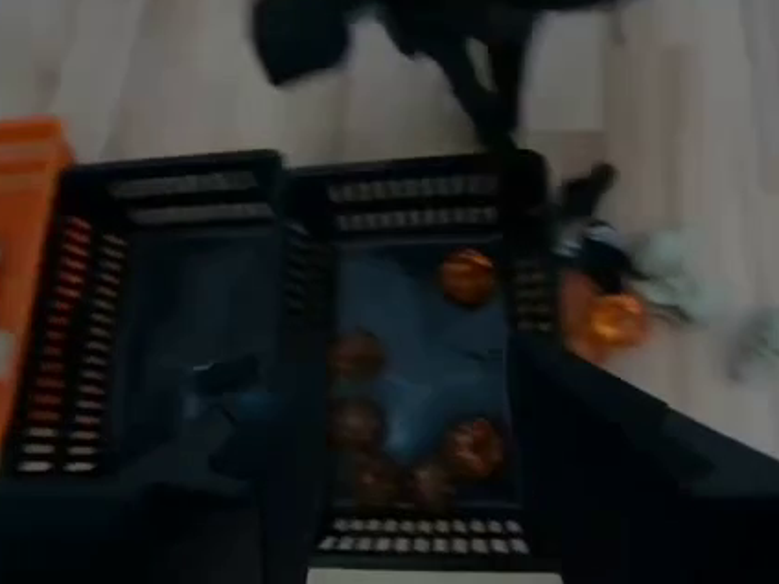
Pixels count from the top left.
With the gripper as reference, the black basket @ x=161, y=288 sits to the left.
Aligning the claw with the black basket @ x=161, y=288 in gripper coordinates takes 113 millimeters left and 66 millimeters down.
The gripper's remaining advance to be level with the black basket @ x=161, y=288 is 185 millimeters.
